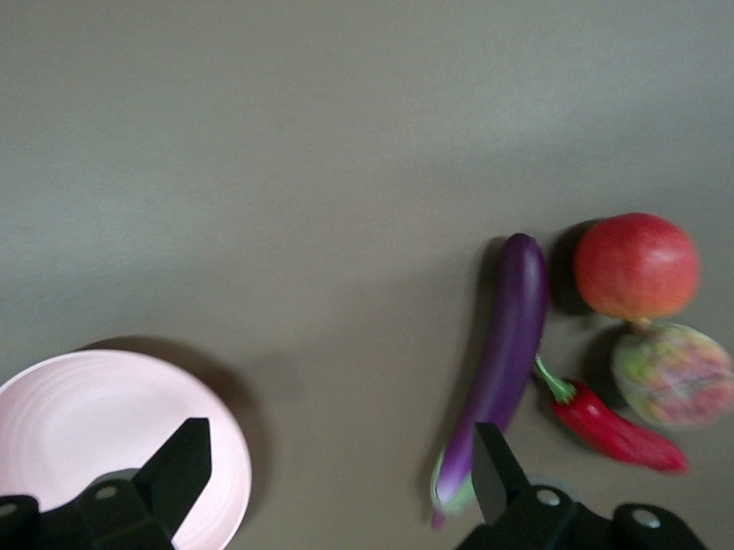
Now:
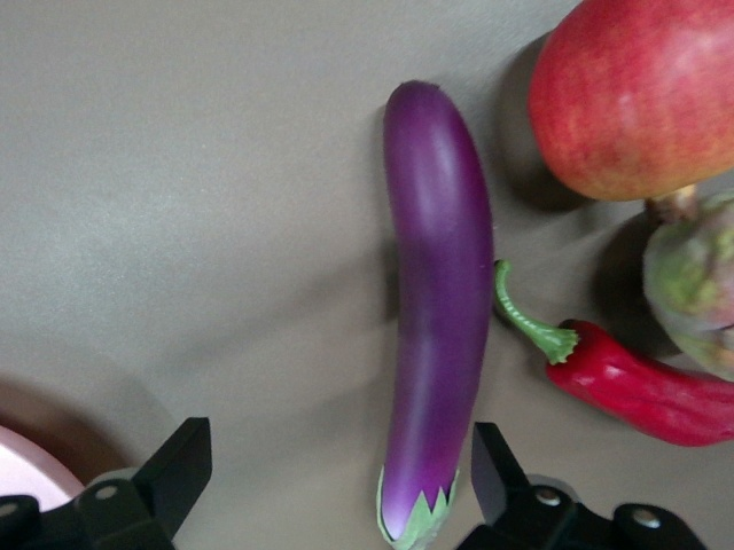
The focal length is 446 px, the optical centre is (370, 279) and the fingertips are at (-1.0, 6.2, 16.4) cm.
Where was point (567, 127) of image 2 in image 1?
[598, 278]
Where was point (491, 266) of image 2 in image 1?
[541, 340]
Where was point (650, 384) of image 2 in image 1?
[611, 421]
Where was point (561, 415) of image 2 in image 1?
[549, 438]
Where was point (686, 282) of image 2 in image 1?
[637, 365]
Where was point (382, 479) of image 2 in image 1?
[442, 460]
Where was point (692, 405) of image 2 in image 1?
[629, 437]
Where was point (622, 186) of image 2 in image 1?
[619, 311]
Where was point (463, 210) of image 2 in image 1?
[537, 307]
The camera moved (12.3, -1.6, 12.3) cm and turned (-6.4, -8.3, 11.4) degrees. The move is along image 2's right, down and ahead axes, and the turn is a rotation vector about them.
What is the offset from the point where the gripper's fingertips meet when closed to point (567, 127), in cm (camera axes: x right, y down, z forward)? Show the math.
In image 1: (598, 278)
Lens distortion: small
Without the rotation = (598, 278) rotated by (6.4, 8.3, -11.4) degrees = (679, 169)
Shift in x = 679 − 567 = 112 px
Pixels from centre = 679 − 370 = 309 px
Depth = (focal length × move right − pixels from centre × move ahead) ÷ shift = (446 × 12.3 − 309 × 12.3) ÷ 112 = (5485.8 − 3800.7) ÷ 112 = 1685.1 ÷ 112 = 15.0 cm
Right of the camera = (x − centre x) × depth ÷ focal length = (567 − 370) × 15.0 ÷ 446 = 6.6 cm
Down from the camera = (y − centre y) × depth ÷ focal length = (127 − 279) × 15.0 ÷ 446 = -5.1 cm
Offset = (right, down, depth) − fingertips = (6.6, -5.1, 15.0) − (-1.0, 6.2, 16.4) = (7.6, -11.3, -1.4) cm
Is that point where the fingertips would close? no
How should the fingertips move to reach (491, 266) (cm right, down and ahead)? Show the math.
In image 1: (541, 340)
Lens distortion: small
Without the rotation = (541, 340) rotated by (6.4, 8.3, -11.4) degrees = (623, 249)
Shift in x = 623 − 491 = 132 px
Pixels from centre = 623 − 370 = 253 px
Depth = (focal length × move right − pixels from centre × move ahead) ÷ shift = (446 × 12.3 − 253 × 12.3) ÷ 132 = (5485.8 − 3111.9) ÷ 132 = 2373.9 ÷ 132 = 18.0 cm
Right of the camera = (x − centre x) × depth ÷ focal length = (491 − 370) × 18.0 ÷ 446 = 4.9 cm
Down from the camera = (y − centre y) × depth ÷ focal length = (266 − 279) × 18.0 ÷ 446 = -0.5 cm
Offset = (right, down, depth) − fingertips = (4.9, -0.5, 18.0) − (-1.0, 6.2, 16.4) = (5.9, -6.7, 1.6) cm
Is that point where the fingertips would close? no
